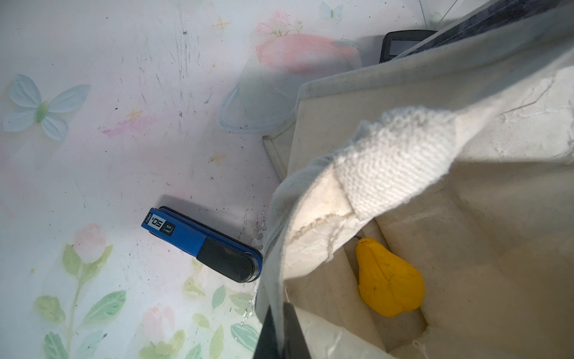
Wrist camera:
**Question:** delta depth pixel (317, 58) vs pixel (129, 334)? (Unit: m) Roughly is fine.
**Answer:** Around 0.09 m

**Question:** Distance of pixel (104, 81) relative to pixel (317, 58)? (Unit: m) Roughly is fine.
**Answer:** Around 0.33 m

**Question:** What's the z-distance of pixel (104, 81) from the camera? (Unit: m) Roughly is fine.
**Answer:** Around 0.30 m

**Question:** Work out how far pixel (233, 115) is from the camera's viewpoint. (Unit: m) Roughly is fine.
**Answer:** Around 0.30 m

